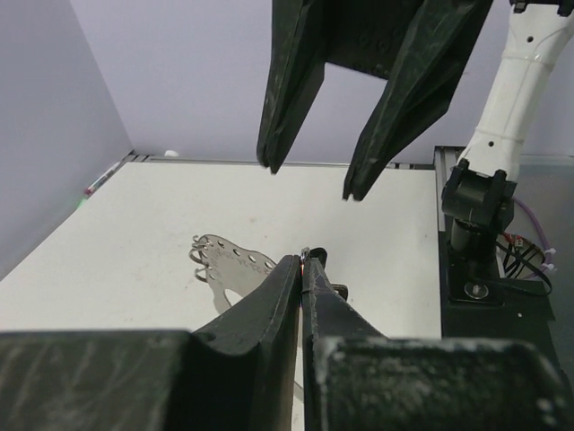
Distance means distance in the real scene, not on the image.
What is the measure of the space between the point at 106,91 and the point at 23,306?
530mm

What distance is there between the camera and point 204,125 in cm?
92.2

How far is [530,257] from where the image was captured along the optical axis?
1.780 feet

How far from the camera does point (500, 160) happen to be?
0.438m

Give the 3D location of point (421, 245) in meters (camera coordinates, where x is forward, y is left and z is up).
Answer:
(0.596, -0.211, -0.047)

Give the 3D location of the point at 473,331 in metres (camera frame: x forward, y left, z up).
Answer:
(0.465, -0.233, -0.145)

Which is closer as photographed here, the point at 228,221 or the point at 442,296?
the point at 442,296

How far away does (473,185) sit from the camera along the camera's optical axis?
459mm

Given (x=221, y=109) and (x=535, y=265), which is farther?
(x=221, y=109)

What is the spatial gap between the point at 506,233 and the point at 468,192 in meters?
0.180

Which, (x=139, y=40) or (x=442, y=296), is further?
(x=139, y=40)

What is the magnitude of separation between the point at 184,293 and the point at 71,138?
48.2cm

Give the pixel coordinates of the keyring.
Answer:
(237, 266)

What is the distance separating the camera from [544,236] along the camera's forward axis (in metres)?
0.567

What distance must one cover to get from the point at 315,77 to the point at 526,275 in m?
0.498

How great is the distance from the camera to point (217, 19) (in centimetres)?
76.2

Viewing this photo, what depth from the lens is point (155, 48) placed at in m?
0.837

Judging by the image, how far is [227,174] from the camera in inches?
33.37
